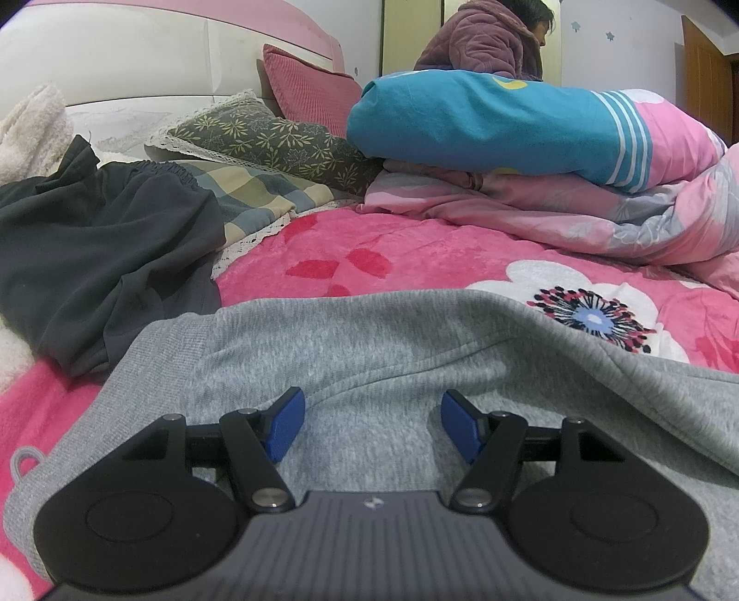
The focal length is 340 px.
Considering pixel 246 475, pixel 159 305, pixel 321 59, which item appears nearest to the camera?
pixel 246 475

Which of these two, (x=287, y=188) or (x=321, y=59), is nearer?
(x=287, y=188)

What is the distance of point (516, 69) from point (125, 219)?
2.814 feet

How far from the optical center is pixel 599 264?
1.256ft

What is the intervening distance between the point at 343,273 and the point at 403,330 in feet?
0.469

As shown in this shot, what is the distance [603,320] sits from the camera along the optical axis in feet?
0.877

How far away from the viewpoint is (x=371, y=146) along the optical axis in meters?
0.467

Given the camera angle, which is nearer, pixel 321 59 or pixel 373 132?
pixel 373 132

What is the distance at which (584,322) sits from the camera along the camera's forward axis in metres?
0.261

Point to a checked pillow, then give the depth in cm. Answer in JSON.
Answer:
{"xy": [249, 189], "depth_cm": 42.1}

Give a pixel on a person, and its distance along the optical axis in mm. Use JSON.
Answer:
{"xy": [489, 36], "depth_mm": 564}

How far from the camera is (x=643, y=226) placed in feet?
1.164

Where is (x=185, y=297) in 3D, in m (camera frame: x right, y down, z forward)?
(-0.142, -0.014, 0.235)

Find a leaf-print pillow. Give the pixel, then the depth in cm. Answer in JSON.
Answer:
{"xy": [276, 143], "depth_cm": 47.5}

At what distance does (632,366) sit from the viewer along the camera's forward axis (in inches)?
4.48

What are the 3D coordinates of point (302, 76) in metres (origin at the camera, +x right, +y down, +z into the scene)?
(-0.182, -0.622, 0.730)

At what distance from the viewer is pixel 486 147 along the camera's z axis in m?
0.403

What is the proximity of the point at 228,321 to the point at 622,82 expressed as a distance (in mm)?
2774

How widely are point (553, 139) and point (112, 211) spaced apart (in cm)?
51.0

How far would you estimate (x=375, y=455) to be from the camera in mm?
128

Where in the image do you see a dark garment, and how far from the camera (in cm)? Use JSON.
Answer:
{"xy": [93, 258], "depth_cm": 19.4}
